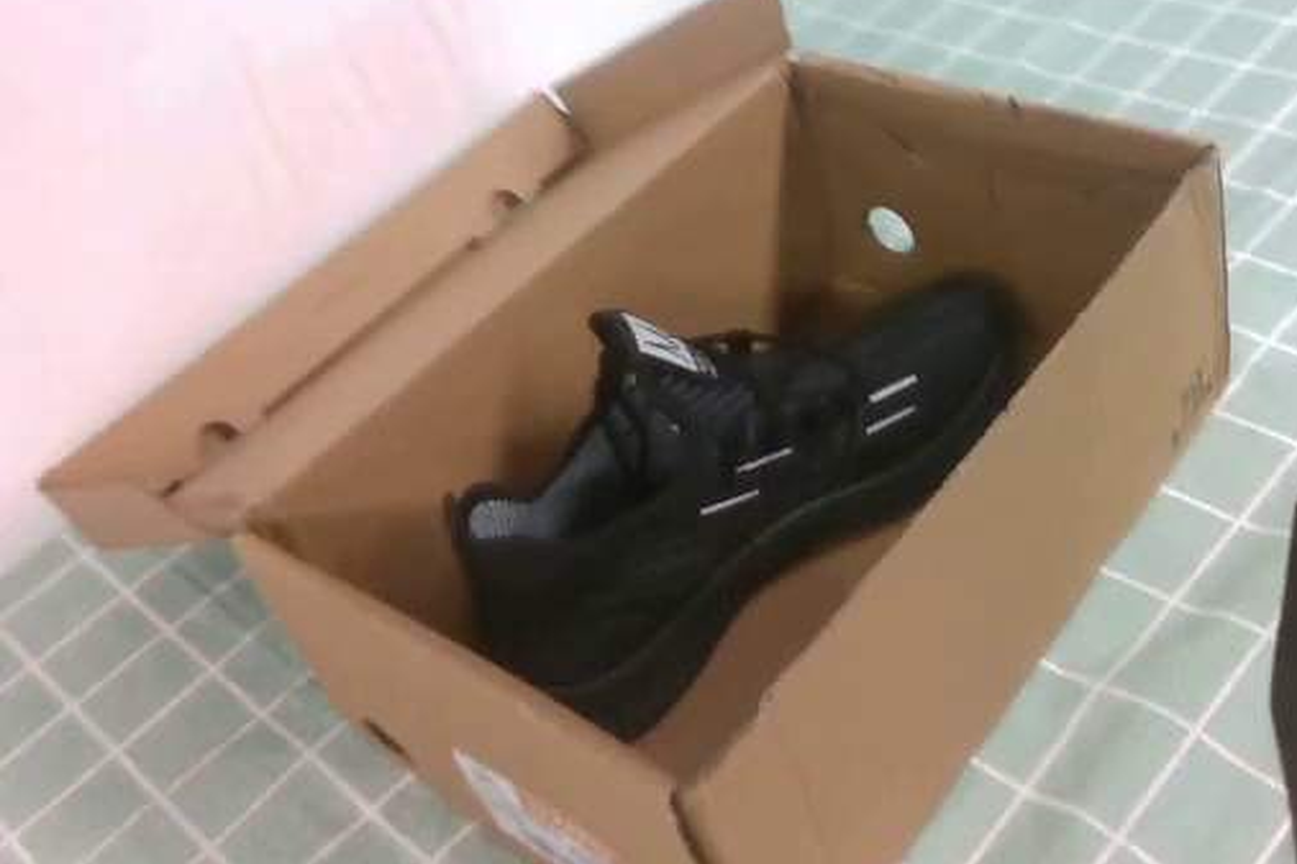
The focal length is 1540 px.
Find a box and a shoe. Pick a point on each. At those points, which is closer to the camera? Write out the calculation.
Box: at (1026, 511), depth ≈ 52.2 cm
Shoe: at (747, 457), depth ≈ 57.5 cm
Compare the depths: 52.2 < 57.5
Answer: box
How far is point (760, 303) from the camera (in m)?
0.717
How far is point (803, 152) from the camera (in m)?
0.714
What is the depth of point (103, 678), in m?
0.665
